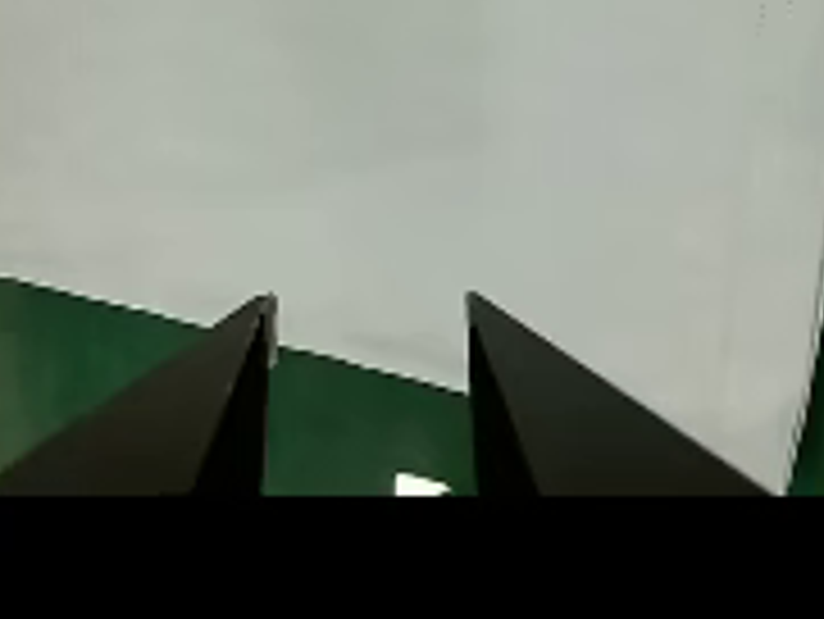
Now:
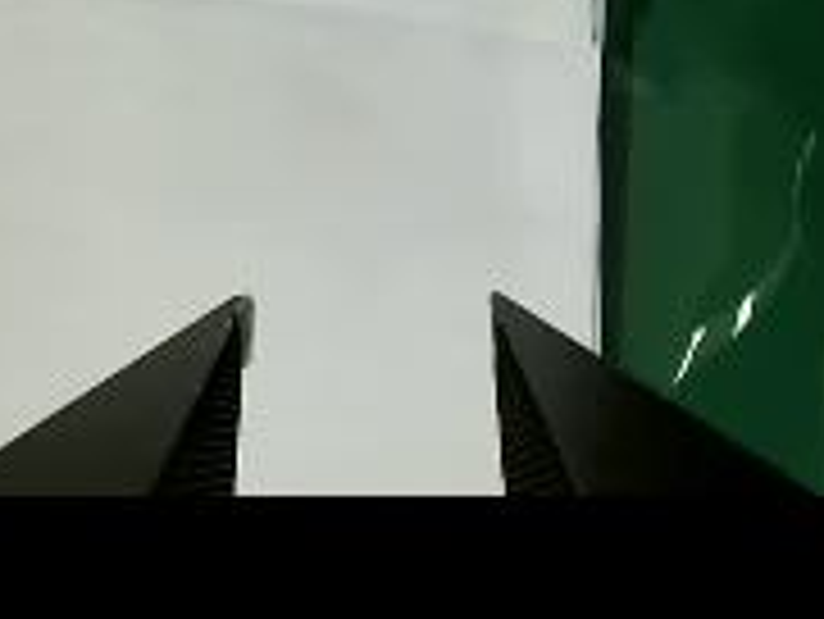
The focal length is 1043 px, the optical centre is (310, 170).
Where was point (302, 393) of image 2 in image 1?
[339, 142]
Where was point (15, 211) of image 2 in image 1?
out of view
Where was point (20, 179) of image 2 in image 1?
out of view
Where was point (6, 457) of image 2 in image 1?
on the gripper
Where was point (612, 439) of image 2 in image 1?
on the gripper
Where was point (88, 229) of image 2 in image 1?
out of view
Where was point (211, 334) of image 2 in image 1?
on the gripper
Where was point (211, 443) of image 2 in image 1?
on the gripper
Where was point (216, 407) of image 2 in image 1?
on the gripper
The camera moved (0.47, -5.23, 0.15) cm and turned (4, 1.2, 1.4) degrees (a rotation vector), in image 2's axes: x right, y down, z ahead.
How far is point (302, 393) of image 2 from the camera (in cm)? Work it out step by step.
Match in image 1: (339, 142)
Lens distortion: small
With the camera's turn undone = (339, 142) rotated by (-4, -1.2, -1.4) degrees = (317, 214)
Disparity in y = 214 - 393 = -179 px
Pixels from centre = 214 - 170 = 44 px
Depth = (focal length * move down - pixels from centre * move ahead) / disparity = (1043 * (-5.23) - 44 * 0.15) / (-179) = (-5454.89 - 6.6) / (-179) = -5461.49 / (-179) = 30.5 cm
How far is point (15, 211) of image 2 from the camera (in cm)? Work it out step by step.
Match in image 1: out of view, so can't triangulate
Estimated depth ≈ 32.7 cm
